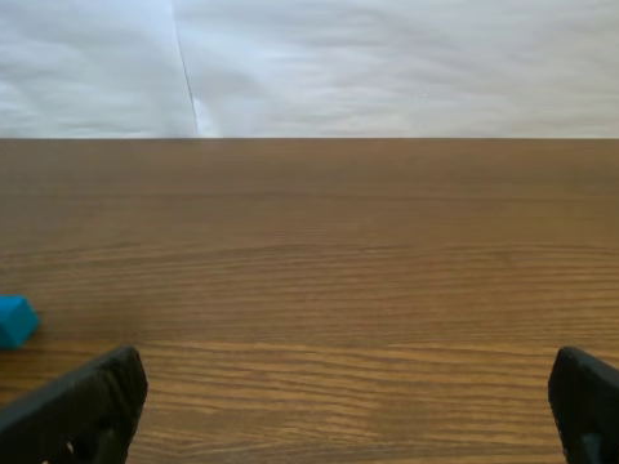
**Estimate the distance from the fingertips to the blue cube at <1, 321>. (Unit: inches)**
about 12.3 in

